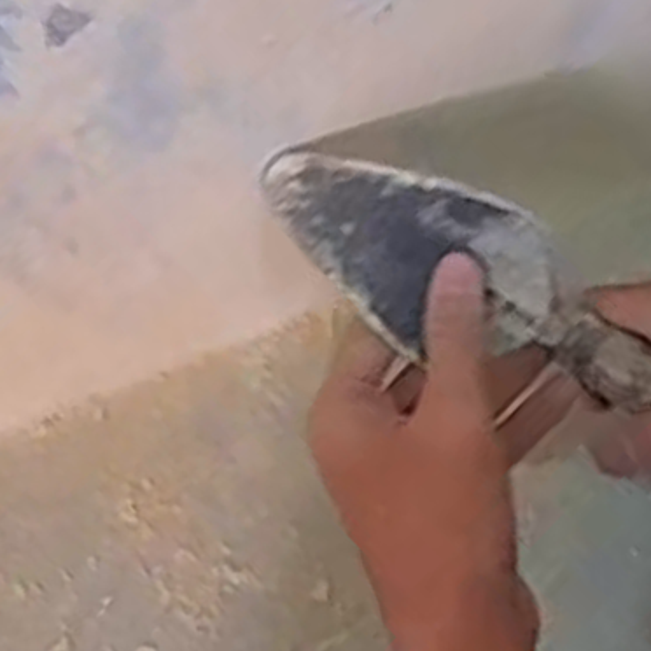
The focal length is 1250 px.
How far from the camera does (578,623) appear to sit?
0.528 m

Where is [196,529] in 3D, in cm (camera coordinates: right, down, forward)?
(-5.3, 8.3, 52.3)

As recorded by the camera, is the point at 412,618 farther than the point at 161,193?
No

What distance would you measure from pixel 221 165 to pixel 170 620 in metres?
0.182

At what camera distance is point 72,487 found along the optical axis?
52.6cm

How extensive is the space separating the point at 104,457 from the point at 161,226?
0.115 metres

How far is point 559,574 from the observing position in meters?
0.531

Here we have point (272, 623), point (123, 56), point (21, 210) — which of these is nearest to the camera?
point (123, 56)

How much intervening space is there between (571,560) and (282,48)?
25.3cm

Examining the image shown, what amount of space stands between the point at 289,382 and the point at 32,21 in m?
0.245

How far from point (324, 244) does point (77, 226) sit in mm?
89

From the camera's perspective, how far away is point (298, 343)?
0.561m

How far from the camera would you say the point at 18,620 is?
500 millimetres

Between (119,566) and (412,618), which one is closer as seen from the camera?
(412,618)

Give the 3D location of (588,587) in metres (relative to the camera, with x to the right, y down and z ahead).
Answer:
(0.109, 0.107, 0.531)

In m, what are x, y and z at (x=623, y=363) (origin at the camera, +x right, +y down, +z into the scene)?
(0.110, 0.013, 0.465)

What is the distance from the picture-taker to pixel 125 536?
518mm

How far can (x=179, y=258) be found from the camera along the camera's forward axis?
19.47 inches

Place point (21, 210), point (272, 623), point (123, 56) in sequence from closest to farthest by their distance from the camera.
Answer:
point (123, 56) → point (21, 210) → point (272, 623)

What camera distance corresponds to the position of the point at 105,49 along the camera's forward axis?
0.371 meters

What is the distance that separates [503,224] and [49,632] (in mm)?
236

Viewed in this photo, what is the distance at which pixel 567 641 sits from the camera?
0.527 meters
